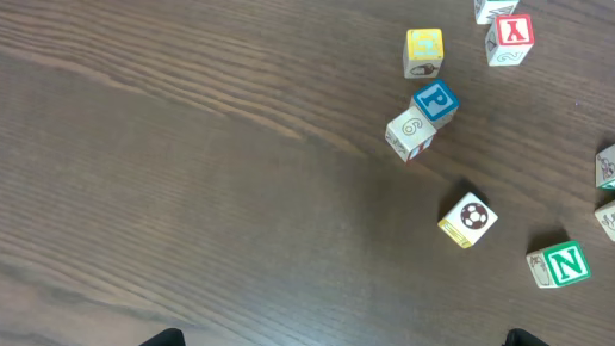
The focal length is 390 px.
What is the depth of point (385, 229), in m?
0.334
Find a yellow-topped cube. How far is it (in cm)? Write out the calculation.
Location: (423, 49)
Endpoints: (423, 29), (423, 76)
Size in the image = 76 - 29 = 47 px
Real size: about 4.0 cm
Depth = focal length * real size / size in the image = 390 * 4.0 / 47 = 33.2 cm
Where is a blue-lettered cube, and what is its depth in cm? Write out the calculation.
Location: (436, 100)
Endpoints: (422, 89), (451, 118)
Size in the image = sqrt((451 - 422)^2 + (118 - 89)^2) = 41 px
Real size: about 3.5 cm
Depth = focal length * real size / size in the image = 390 * 3.5 / 41 = 33.3 cm
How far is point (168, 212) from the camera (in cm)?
34.5
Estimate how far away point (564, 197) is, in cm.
33.4
